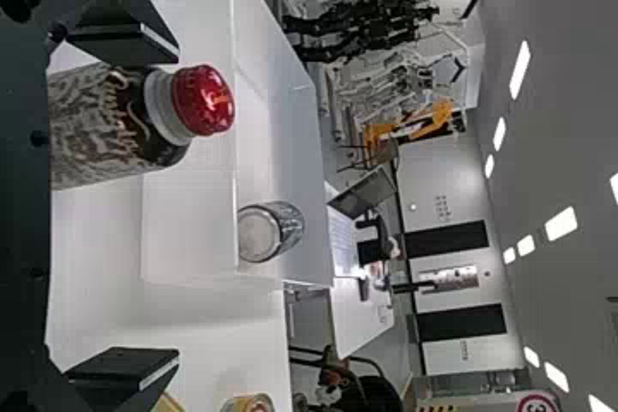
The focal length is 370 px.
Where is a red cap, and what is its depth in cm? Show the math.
Position in the image: (203, 105)
Edges: (195, 67), (211, 132)
Span in the image = √((211 - 195)² + (132 - 67)²) = 67 px
Actual span ≈ 3.6 cm
Depth = focal length × actual span / span in the image = 370 × 3.6 / 67 = 19.9 cm
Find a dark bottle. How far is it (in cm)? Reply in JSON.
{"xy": [131, 114], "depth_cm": 20.1}
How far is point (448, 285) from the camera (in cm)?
698.4
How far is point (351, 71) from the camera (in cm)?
468.5
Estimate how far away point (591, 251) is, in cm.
387.7
